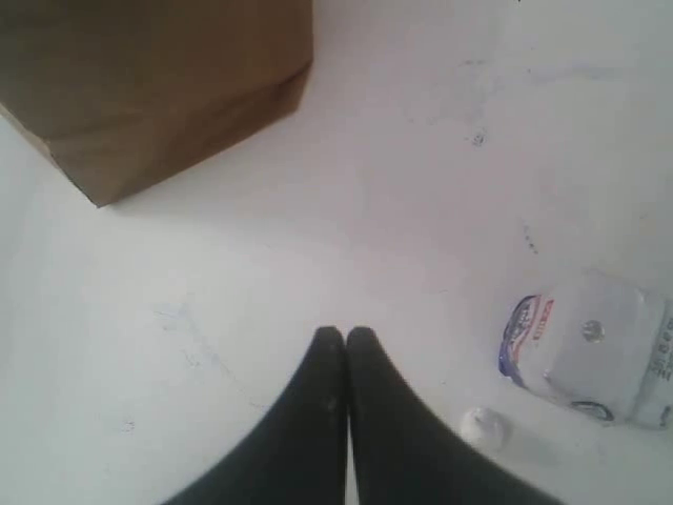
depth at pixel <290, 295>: 0.305 meters
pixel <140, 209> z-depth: 0.335 meters
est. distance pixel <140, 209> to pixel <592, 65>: 0.292 meters
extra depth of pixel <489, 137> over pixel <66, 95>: 0.064 meters
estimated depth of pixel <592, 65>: 0.312 meters
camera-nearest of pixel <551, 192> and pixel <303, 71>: pixel <551, 192>
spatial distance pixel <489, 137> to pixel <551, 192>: 0.048 meters
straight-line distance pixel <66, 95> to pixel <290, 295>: 0.154 meters
